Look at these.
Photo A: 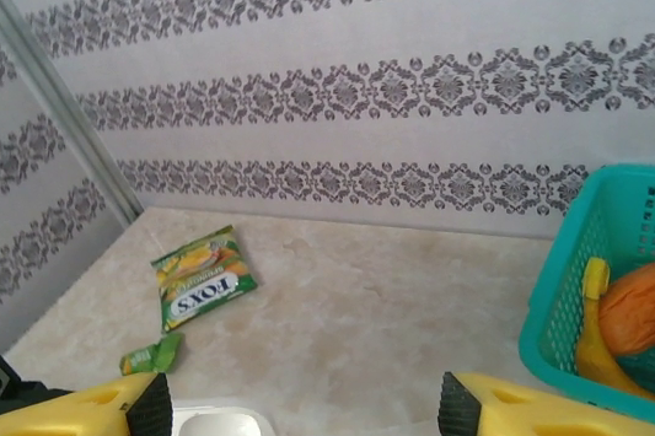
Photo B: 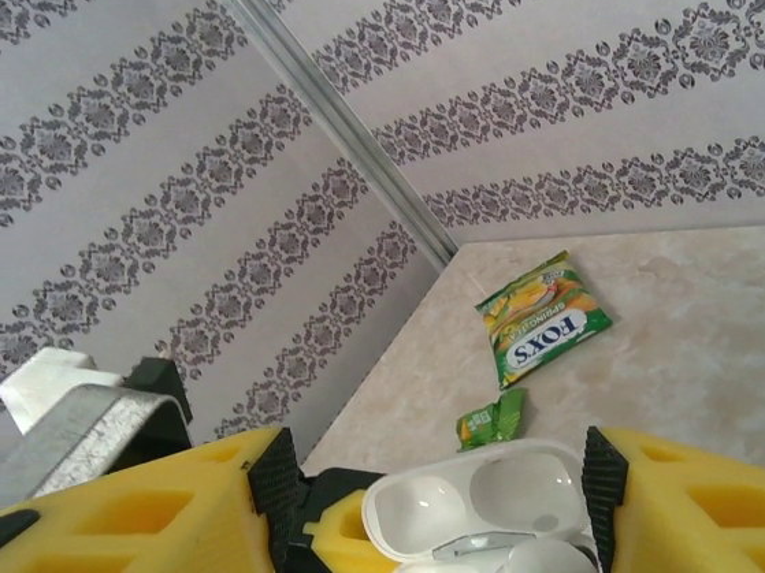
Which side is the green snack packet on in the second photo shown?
right
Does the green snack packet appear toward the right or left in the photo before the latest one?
left
